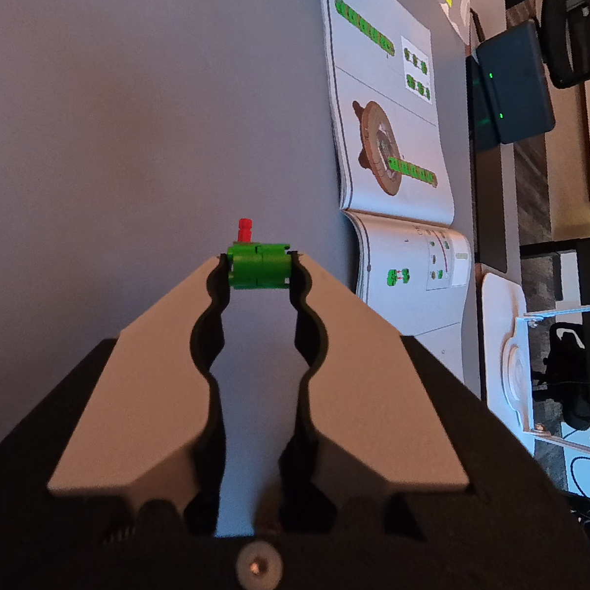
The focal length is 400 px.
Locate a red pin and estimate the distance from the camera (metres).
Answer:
[244,229], 0.138 metres

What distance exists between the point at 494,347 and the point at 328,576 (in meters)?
0.460

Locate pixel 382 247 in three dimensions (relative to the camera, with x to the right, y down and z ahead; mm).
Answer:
(58, -32, 272)

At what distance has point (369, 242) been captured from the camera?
0.260 m

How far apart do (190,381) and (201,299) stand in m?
0.030

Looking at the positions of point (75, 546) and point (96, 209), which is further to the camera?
point (96, 209)

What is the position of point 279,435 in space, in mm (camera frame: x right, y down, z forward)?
(-9, 73, 208)

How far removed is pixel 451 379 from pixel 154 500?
0.203 ft

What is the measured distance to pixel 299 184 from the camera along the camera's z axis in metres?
0.236

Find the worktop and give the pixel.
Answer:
(24, 77)

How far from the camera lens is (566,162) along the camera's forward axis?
16.658 ft

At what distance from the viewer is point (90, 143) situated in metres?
0.145

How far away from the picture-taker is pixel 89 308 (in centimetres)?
14.1

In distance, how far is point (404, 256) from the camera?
0.962ft

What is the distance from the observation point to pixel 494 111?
531 millimetres

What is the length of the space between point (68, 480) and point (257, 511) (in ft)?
0.501

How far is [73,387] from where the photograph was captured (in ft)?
0.256
